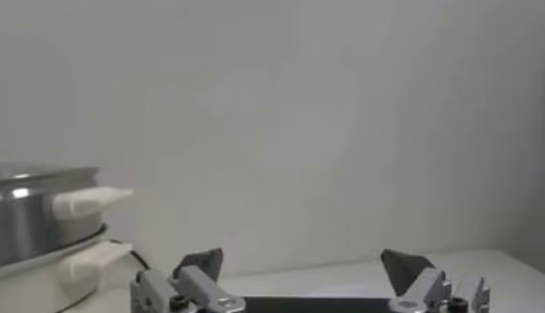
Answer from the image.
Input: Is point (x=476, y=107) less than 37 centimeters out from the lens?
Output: Nope
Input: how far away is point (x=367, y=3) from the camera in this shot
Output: 72.8 centimeters
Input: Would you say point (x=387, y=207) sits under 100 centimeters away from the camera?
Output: Yep
